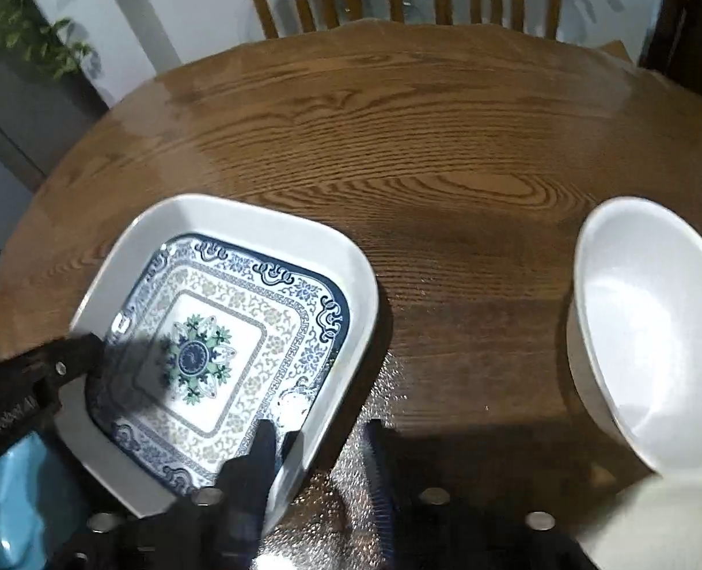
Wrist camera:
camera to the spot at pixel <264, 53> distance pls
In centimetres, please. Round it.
29 centimetres

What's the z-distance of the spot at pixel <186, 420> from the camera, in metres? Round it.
0.14 metres

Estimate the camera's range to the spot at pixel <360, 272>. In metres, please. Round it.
0.14 metres

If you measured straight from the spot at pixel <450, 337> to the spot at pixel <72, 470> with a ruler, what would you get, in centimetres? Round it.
20 centimetres

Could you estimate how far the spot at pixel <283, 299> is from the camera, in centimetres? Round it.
16 centimetres

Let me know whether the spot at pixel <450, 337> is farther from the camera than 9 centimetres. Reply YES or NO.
YES

